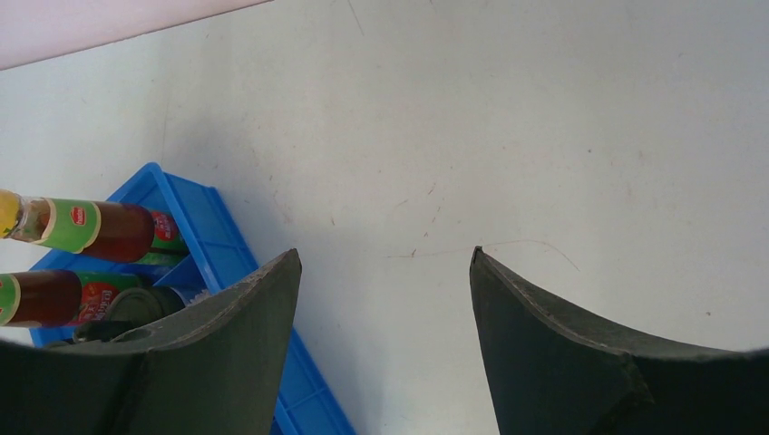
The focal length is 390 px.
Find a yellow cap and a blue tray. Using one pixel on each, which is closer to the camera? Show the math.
Yellow cap: at (9, 199), depth ≈ 25.2 cm
Blue tray: at (219, 262), depth ≈ 34.7 cm
Depths: 25.2 < 34.7
Answer: yellow cap
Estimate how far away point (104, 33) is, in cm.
52.5
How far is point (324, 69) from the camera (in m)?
0.424
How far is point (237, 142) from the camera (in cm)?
44.2
